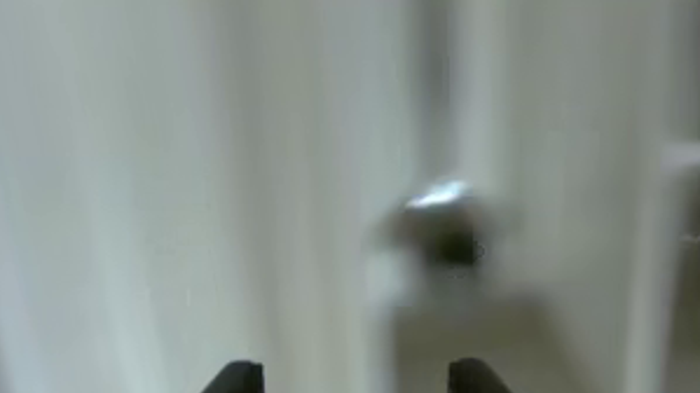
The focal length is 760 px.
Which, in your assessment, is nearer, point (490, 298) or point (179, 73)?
point (179, 73)

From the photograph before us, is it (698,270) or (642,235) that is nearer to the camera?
(642,235)

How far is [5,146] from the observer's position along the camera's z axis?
213mm

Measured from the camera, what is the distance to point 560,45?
0.215 metres

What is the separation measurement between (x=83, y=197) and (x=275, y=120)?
60 millimetres

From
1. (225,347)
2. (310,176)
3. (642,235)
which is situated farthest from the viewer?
(225,347)

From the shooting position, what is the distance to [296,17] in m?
0.211

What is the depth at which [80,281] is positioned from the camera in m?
0.235

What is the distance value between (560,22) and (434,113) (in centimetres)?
4.6

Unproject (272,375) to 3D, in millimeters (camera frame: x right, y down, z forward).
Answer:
(-26, 60, 263)

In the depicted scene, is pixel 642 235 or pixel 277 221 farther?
pixel 277 221

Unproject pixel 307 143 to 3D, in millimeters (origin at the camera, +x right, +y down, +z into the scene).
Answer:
(-12, -16, 228)

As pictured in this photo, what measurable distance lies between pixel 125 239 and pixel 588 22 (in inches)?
5.86

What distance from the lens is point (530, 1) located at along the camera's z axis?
219mm

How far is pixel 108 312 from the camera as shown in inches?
9.51

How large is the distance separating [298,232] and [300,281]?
0.018 m

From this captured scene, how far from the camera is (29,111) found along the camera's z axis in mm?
210

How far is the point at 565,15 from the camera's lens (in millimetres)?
210

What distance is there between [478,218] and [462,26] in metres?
0.065

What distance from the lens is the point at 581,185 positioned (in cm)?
22.4

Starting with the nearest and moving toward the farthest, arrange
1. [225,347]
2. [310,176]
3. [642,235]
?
[642,235] → [310,176] → [225,347]

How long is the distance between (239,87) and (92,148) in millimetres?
45

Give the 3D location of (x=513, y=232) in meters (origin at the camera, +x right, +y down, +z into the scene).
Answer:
(0.054, 0.012, 0.253)
